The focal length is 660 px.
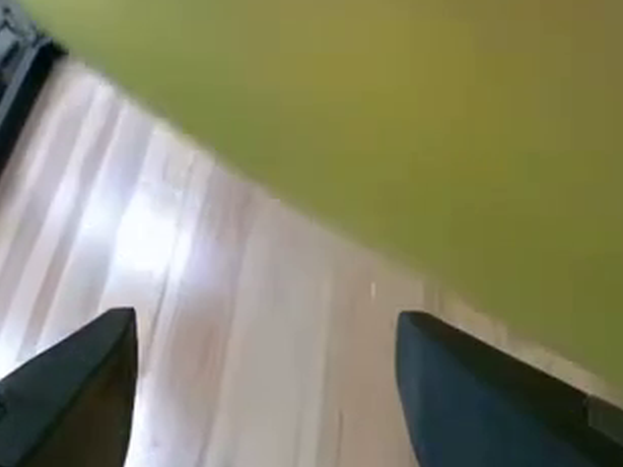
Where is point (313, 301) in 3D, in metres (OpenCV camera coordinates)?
(0.000, 0.024, 0.233)

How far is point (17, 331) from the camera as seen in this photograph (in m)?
0.34

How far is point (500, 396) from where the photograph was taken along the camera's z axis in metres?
0.08

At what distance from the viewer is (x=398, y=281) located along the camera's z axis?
216mm

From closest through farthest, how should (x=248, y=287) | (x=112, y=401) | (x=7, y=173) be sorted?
(x=112, y=401) → (x=248, y=287) → (x=7, y=173)

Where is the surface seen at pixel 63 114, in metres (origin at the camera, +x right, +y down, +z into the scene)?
(-0.189, -0.091, 0.481)

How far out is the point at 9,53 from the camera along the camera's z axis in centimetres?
386.3

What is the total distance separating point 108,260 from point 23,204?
0.492ft

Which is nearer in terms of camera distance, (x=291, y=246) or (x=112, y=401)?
(x=112, y=401)

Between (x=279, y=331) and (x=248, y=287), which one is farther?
(x=248, y=287)

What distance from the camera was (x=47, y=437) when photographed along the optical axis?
62mm

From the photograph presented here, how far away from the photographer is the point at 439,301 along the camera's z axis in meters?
0.20

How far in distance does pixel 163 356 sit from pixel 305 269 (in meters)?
0.07

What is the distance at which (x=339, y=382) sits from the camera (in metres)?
0.21

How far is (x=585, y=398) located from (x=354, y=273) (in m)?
0.15

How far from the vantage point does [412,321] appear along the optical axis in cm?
10.4

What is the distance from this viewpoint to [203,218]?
0.979ft

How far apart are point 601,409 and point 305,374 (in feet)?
0.48

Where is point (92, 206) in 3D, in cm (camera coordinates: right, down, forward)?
(-12.8, -1.6, 37.0)

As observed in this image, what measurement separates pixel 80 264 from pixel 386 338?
19.9cm

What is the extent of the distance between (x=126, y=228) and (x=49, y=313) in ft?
0.20

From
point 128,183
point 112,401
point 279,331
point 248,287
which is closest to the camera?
point 112,401

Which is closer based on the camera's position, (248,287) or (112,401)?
(112,401)
